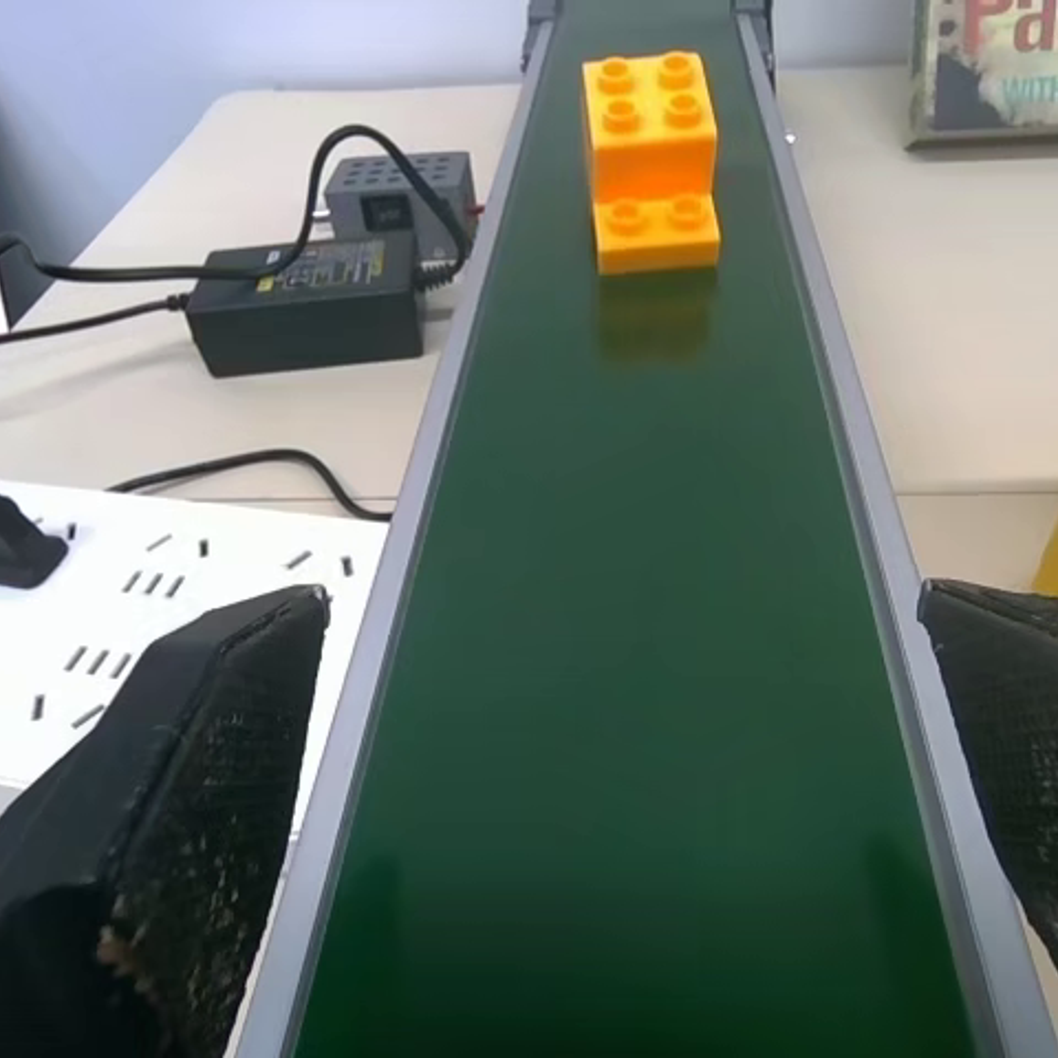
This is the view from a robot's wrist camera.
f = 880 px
<question>How long do you think the block near (651,133) is?
(A) 6.1cm
(B) 4.2cm</question>
<answer>(A)</answer>
<question>For my lab report, what is the width of the block near (651,133)?
(A) 3.4cm
(B) 1.8cm</question>
<answer>(A)</answer>
<question>How far off is the conveyor near (642,660) from whoever took this picture?
(A) 13.9cm
(B) 4.5cm
(C) 7.9cm
(D) 2.6cm</question>
<answer>(A)</answer>
